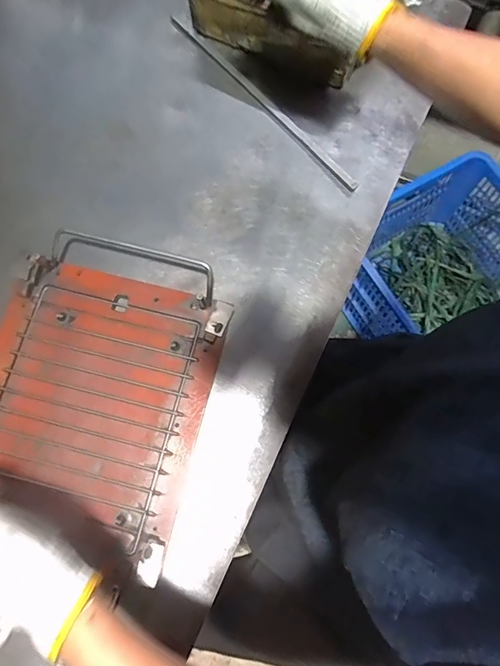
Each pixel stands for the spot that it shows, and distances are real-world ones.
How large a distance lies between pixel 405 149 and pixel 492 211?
0.67 meters

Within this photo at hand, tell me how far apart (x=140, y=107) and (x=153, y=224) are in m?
0.18

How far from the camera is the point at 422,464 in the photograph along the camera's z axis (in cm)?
28.2

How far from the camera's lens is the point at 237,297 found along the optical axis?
50.2 centimetres

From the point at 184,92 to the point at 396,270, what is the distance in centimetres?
83.6

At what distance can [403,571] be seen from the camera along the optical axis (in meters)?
0.26

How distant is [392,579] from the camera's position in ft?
0.87

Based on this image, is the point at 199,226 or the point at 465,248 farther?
the point at 465,248

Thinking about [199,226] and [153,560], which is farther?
[199,226]

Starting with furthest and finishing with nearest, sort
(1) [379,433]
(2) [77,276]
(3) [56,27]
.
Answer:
(3) [56,27] → (2) [77,276] → (1) [379,433]

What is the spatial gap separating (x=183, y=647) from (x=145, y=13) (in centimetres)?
78.4

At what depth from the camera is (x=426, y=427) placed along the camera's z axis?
0.988 feet

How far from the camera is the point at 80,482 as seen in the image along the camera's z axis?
0.44m

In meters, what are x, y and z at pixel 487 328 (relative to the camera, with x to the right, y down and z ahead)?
(0.170, -0.003, 0.310)

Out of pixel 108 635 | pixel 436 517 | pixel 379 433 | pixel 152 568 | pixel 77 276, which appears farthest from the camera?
pixel 77 276

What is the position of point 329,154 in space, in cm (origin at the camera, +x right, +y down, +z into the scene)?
(9.9, -22.2, 53.9)

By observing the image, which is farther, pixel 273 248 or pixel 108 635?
pixel 273 248

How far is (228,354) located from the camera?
487mm

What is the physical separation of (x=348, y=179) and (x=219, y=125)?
18.2 cm

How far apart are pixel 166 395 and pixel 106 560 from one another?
169 mm

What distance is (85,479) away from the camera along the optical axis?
438mm

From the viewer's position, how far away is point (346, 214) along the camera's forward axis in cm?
52.8

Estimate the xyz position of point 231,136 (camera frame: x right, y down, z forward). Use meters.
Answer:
(-0.024, -0.250, 0.551)
